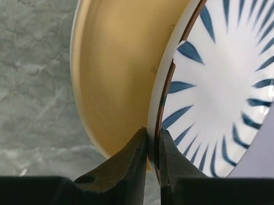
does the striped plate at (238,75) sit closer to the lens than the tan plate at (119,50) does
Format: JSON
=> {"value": false}
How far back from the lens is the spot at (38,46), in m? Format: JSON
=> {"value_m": 0.169}
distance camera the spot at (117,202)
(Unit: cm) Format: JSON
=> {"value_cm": 4.6}
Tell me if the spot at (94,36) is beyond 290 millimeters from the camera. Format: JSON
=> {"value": false}
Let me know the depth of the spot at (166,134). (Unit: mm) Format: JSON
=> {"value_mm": 130}
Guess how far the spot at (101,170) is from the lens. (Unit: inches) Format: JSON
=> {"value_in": 3.4}
